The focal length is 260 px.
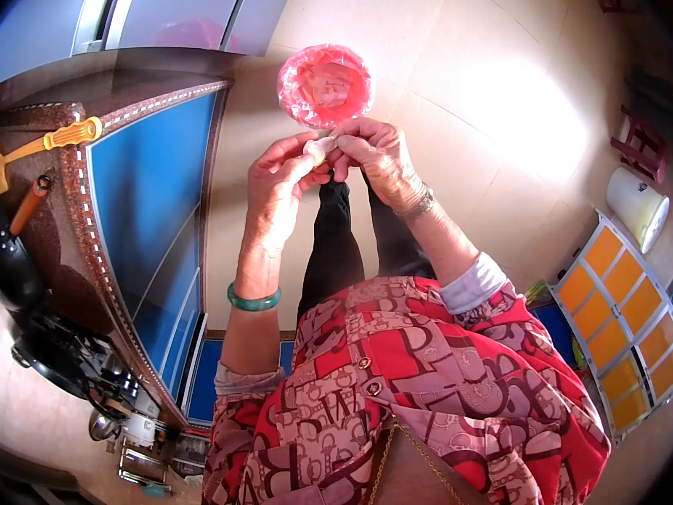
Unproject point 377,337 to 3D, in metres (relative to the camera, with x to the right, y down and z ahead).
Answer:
(0.038, 0.078, 0.229)

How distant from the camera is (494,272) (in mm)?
267

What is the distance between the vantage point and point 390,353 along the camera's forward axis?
0.21 m

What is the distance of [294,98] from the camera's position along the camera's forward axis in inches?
24.18

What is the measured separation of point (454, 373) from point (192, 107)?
81.3 cm

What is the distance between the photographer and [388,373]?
184 mm

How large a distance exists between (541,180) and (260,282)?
1485 millimetres

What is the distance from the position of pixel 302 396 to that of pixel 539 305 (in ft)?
7.87

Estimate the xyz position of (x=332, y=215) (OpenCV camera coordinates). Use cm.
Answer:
(-1.1, -11.4, 79.7)

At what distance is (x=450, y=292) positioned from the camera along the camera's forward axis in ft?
0.96

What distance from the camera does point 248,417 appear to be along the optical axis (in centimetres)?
21.8

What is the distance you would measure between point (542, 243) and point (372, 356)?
71.43 inches

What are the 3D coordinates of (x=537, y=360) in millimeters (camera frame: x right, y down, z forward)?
(187, 100, 171)

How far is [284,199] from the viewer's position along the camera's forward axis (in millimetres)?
254

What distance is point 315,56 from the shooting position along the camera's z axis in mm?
543

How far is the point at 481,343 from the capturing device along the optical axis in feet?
0.62

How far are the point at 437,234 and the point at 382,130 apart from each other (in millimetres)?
128

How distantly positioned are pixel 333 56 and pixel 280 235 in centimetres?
56.2
